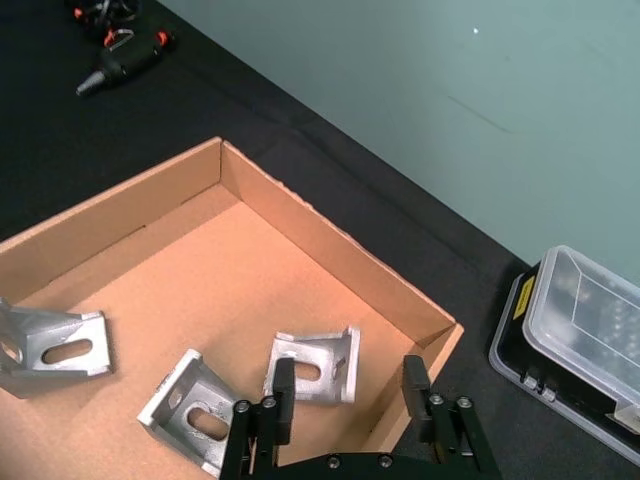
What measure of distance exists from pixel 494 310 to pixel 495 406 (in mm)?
72

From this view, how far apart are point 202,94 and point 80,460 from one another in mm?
292

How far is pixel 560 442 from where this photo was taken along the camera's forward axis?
24.1 cm

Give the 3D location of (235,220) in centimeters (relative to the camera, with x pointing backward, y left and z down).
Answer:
(-27.9, 5.9, -1.4)

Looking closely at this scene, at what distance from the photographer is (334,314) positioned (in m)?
0.254

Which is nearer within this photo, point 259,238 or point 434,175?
point 259,238

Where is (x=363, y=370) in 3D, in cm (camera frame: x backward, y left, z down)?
(-23.6, -2.7, 7.8)

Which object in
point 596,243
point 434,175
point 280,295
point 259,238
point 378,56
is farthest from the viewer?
point 434,175

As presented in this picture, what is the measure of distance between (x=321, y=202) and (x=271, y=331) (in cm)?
11.8

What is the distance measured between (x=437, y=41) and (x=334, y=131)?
0.283 metres

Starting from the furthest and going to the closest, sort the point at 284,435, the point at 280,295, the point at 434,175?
the point at 434,175
the point at 280,295
the point at 284,435

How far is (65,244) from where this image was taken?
0.214m

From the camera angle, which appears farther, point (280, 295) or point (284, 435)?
point (280, 295)

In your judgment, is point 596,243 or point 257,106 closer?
point 257,106

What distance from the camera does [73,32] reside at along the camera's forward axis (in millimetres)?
362

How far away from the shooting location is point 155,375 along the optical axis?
205mm

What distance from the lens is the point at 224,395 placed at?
0.195m

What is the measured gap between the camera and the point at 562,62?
18.04 inches

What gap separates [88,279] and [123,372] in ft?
0.201

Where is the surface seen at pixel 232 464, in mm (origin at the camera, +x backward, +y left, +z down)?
(-112, 25, 64)

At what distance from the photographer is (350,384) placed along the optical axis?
189 mm

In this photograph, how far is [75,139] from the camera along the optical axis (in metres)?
0.289

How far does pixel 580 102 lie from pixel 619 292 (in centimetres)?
31.1
